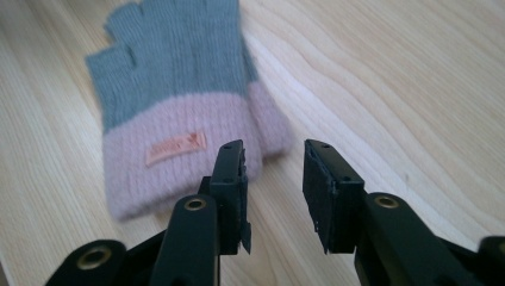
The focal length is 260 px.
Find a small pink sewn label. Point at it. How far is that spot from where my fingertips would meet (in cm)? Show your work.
Where the fingertips would meet: at (272, 158), depth ≈ 11.2 cm
Small pink sewn label: at (186, 143), depth ≈ 12.7 cm
Ahead = object depth − fingertip depth = 12.7 − 11.2 = 1.5 cm
Right of the fingertips ≈ -4.1 cm
Down from the fingertips ≈ -0.6 cm
Total distance = √(ahead² + right² + down²) = √(1.5² + (-4.1)² + (-0.6)²) = 4.4 cm
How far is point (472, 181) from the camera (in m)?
0.16
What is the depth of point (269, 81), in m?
0.18
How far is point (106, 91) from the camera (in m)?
0.17
